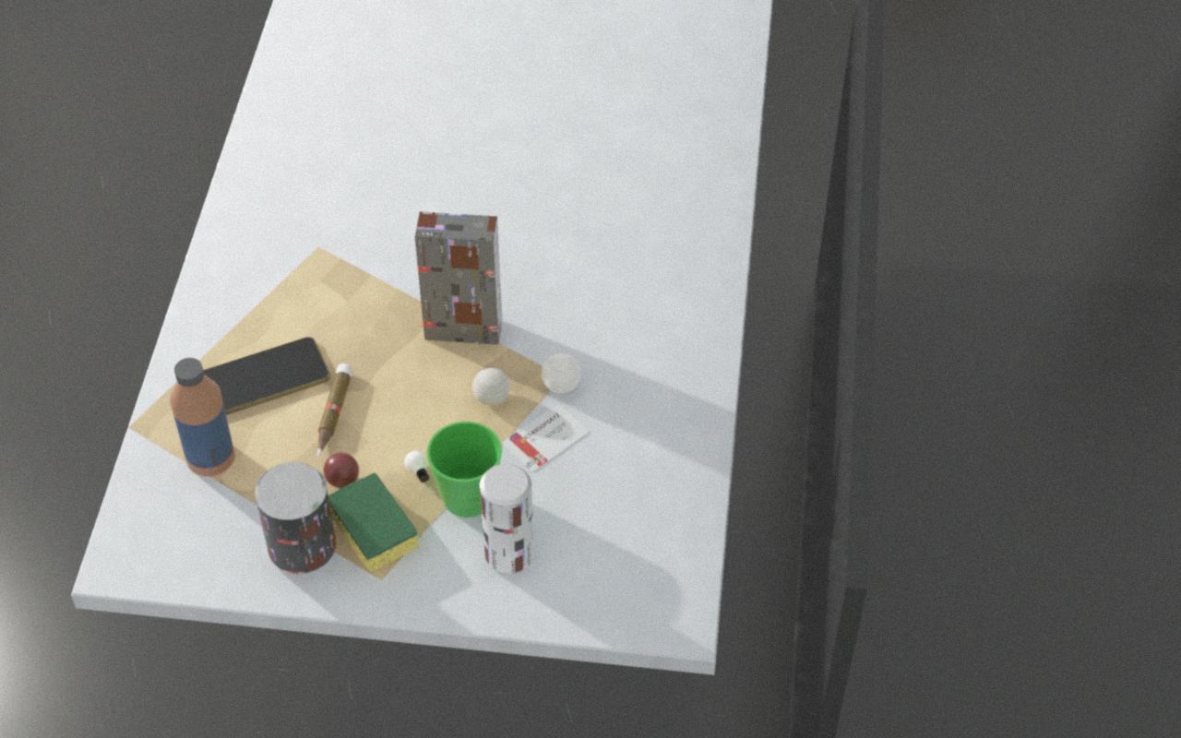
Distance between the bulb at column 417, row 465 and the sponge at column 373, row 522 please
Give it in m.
About 0.09 m
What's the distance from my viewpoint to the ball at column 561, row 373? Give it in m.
About 2.17 m
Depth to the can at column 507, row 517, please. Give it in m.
About 1.96 m
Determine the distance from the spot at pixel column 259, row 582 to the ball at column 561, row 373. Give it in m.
About 0.41 m
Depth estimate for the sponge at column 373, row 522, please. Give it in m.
About 2.05 m
